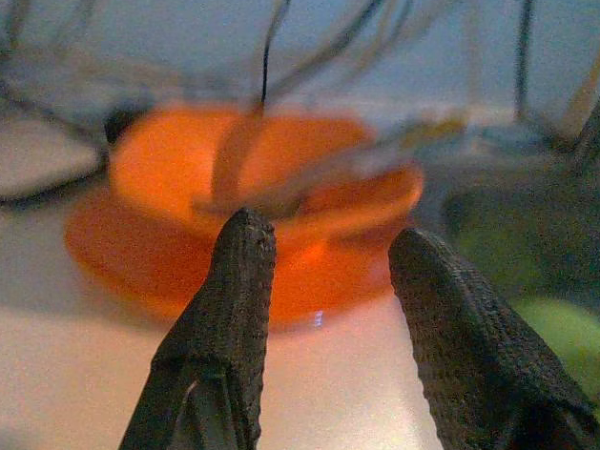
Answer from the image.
**What depth does the camera see the round orange bowl at x=268, y=179 at? (Unit: m) Tell me briefly. Answer "can't see it" if you can't see it.**
Around 0.303 m.

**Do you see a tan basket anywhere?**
no

